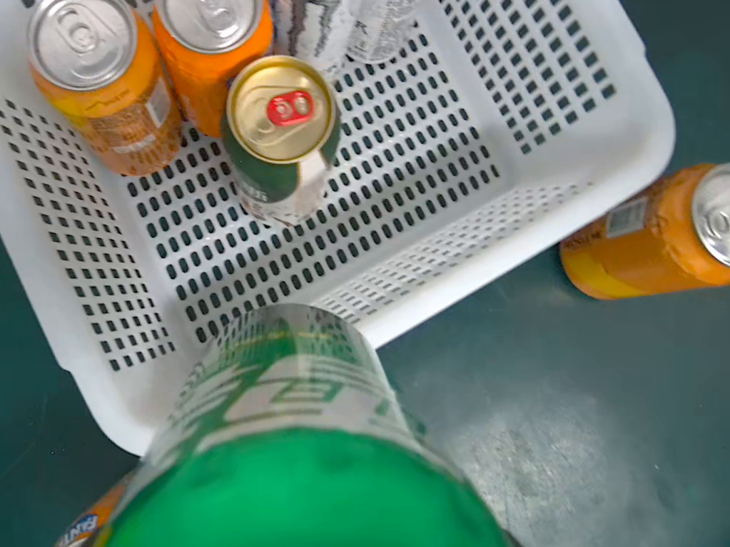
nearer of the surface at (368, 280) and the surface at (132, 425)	the surface at (132, 425)
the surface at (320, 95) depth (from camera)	0.242 m
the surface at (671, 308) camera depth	0.398 m
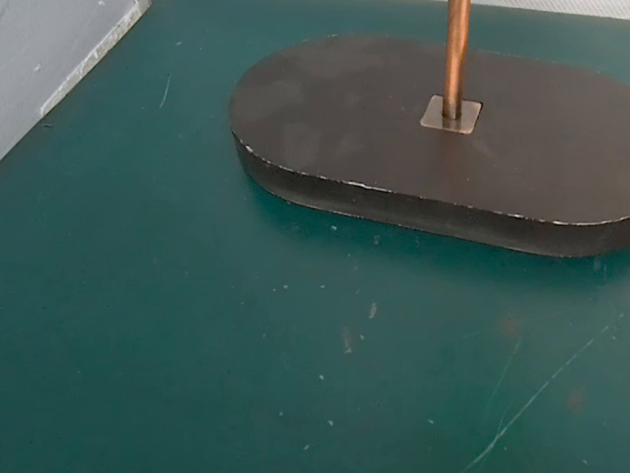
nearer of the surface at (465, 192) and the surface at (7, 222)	the surface at (465, 192)
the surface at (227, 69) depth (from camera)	0.355 m
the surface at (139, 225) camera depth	0.268 m
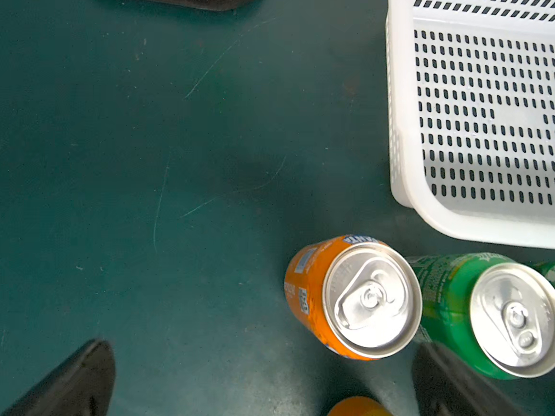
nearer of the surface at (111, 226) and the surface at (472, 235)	the surface at (472, 235)
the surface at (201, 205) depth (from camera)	0.287 m
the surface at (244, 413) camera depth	0.266 m
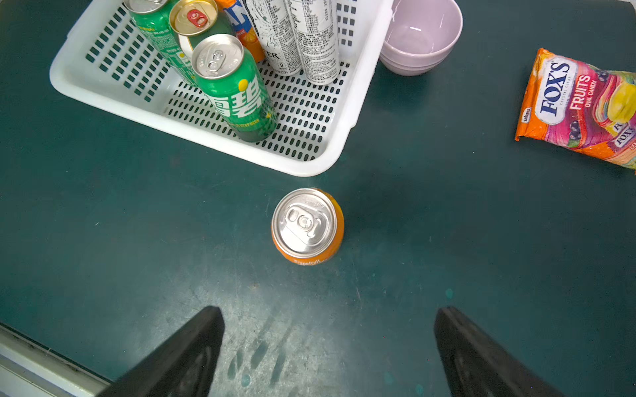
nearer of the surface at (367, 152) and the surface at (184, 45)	the surface at (184, 45)
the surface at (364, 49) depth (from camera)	0.243 m
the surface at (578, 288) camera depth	0.268 m
